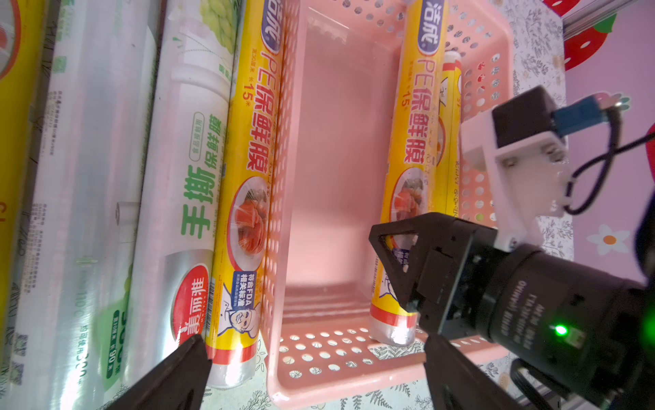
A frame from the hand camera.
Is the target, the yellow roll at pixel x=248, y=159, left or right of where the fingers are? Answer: left
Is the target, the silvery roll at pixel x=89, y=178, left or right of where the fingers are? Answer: left
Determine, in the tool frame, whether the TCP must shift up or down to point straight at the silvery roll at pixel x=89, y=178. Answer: up
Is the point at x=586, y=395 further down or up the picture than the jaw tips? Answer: down
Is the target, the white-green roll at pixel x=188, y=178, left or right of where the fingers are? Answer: left
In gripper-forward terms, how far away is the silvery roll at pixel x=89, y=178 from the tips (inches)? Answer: 2.5 in
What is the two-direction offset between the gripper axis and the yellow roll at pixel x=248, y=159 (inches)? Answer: left: 2.2 in; up: 1.6 in
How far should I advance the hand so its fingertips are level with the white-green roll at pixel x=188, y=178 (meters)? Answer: 0.083 m
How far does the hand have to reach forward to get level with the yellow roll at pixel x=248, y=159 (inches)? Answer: 4.4 in
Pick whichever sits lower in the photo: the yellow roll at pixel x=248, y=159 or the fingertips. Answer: the fingertips
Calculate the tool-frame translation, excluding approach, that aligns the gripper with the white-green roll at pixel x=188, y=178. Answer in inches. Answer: left: 3.5 in; up: 1.5 in
